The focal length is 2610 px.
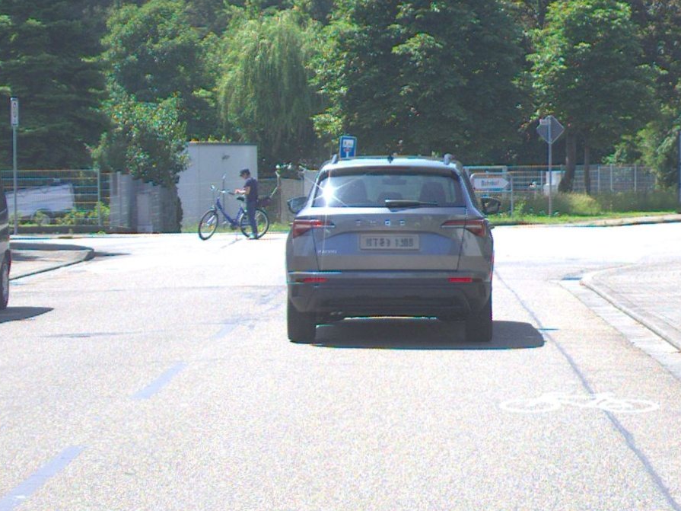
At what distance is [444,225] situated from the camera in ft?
70.2

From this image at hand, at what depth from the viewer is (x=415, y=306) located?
21.6 meters

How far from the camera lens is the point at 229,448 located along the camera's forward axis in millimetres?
14050

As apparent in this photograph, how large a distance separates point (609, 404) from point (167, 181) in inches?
2249

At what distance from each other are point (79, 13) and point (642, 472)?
2381 inches

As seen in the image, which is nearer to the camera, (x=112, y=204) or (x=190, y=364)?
(x=190, y=364)

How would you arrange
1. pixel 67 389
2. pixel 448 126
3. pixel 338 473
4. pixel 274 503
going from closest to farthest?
1. pixel 274 503
2. pixel 338 473
3. pixel 67 389
4. pixel 448 126

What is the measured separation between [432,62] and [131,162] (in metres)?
10.4

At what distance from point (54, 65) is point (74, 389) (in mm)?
53955

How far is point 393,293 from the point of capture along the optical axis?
21.4m

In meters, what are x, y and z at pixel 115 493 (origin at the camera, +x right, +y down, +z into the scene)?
(-1.05, 1.10, 12.23)

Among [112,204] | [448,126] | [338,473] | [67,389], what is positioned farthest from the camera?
[448,126]

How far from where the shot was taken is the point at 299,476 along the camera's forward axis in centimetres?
1290

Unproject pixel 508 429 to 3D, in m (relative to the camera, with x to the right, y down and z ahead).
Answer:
(0.98, 1.01, 15.19)

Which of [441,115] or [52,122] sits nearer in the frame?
[52,122]

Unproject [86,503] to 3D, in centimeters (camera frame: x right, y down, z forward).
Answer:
(-115, 111, 1185)

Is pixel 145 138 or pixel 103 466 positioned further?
pixel 145 138

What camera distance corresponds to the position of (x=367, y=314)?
2216 centimetres

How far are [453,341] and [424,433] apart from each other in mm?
7717

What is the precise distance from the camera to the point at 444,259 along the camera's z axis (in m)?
21.4

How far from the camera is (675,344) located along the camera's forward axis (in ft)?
74.3

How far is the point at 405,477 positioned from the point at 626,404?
415 centimetres

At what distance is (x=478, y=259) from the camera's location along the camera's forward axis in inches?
842
